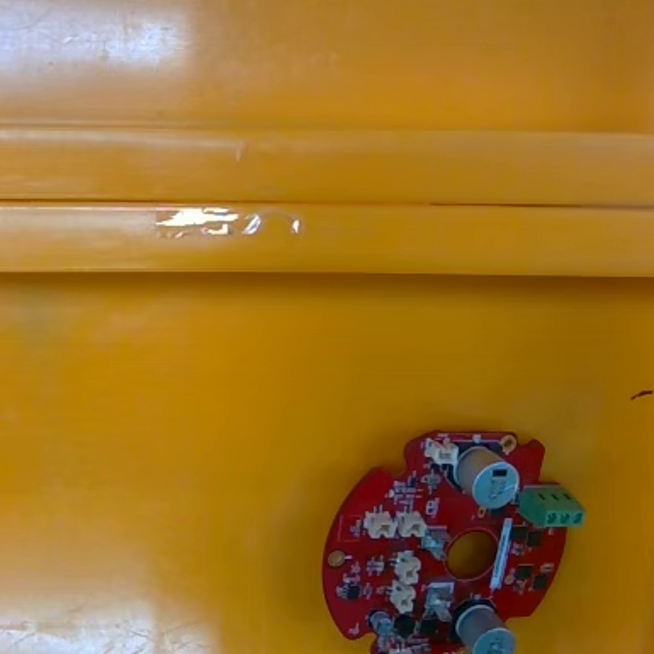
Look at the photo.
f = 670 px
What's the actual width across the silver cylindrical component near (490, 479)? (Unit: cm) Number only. 2.0
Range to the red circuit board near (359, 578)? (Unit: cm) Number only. 22.6
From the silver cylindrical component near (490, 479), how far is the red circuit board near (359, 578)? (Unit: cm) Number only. 5.6
